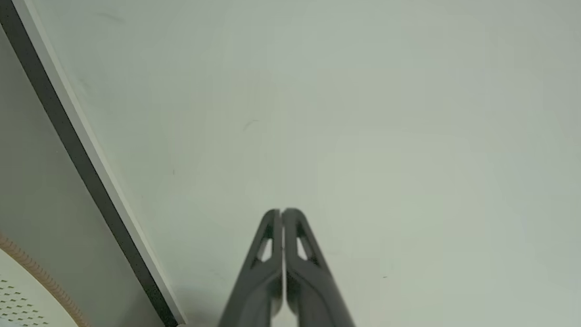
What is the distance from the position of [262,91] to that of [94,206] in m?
0.45

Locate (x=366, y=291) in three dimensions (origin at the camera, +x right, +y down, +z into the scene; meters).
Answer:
(0.183, 0.308, 0.751)

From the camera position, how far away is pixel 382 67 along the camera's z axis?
20.97 inches

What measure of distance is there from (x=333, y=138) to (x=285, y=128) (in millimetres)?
88

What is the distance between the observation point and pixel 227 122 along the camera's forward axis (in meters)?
0.58

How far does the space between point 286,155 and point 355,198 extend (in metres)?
0.16

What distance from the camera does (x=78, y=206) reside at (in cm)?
62.3

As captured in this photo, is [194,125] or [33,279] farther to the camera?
[194,125]

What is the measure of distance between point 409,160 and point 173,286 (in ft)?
2.07

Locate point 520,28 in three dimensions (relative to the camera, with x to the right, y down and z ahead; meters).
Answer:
(0.343, -0.200, 0.498)

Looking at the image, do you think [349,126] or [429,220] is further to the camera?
[429,220]

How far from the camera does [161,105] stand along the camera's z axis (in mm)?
574

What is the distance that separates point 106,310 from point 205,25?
607mm

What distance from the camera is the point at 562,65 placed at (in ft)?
1.69

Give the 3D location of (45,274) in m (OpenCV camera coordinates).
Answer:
(-0.306, 0.137, 0.367)

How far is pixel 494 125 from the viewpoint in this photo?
563 millimetres

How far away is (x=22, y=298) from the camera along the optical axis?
14.82 inches

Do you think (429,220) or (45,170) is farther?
(429,220)

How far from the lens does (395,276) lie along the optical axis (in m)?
0.72

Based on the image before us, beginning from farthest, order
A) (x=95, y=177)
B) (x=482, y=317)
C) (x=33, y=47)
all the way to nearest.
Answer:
(x=482, y=317)
(x=95, y=177)
(x=33, y=47)

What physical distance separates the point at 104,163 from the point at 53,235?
0.16 m

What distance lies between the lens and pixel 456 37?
1.671 feet

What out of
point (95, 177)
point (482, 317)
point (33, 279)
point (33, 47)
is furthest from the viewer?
point (482, 317)
